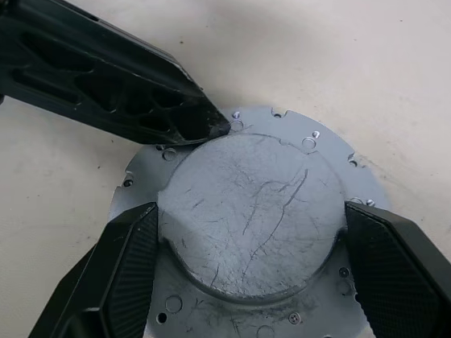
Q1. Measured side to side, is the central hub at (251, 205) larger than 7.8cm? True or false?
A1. False

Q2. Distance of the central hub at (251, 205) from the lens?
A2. Depth: 96mm.

